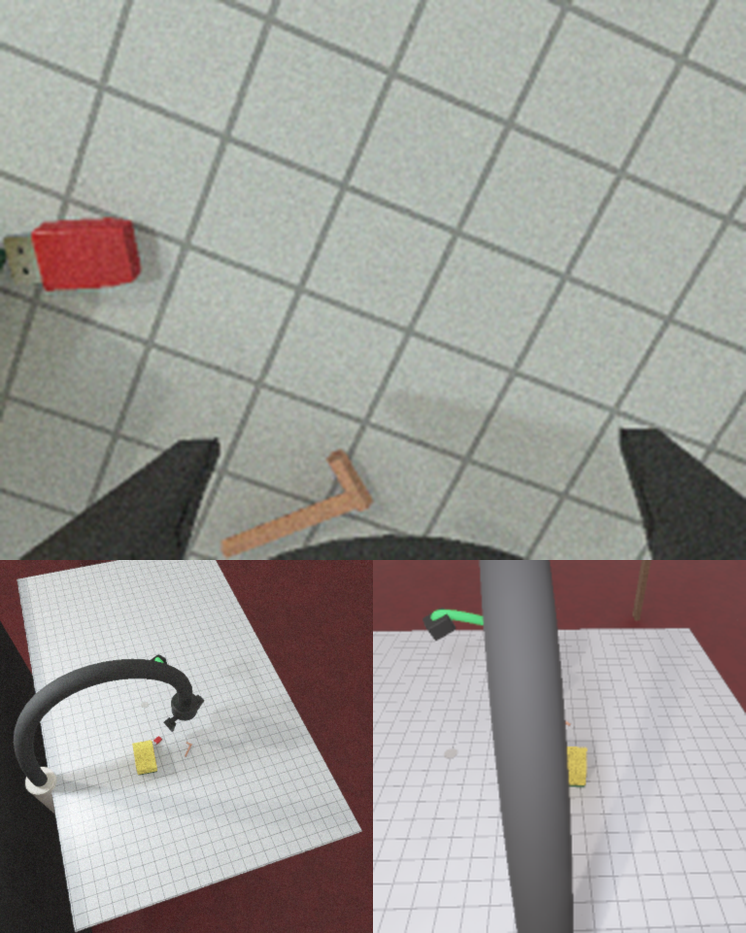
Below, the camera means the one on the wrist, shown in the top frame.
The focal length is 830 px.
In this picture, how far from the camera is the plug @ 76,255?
~9.2 inches
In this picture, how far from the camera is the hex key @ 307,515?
~10.7 inches
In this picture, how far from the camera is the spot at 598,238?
~9.1 inches
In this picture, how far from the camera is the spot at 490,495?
~10.7 inches
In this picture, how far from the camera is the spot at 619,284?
~9.3 inches
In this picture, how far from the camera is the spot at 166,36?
~8.5 inches
